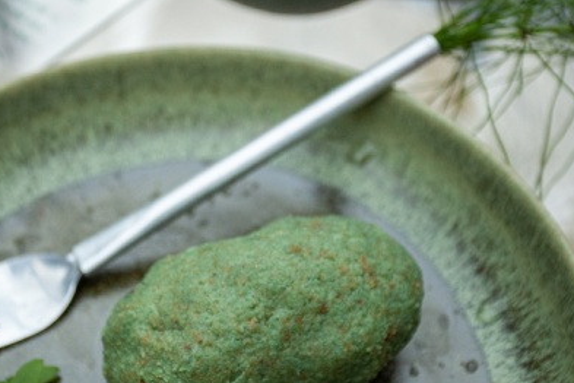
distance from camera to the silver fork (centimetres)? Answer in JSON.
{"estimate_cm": 38.4}
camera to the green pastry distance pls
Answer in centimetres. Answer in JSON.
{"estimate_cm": 35.3}
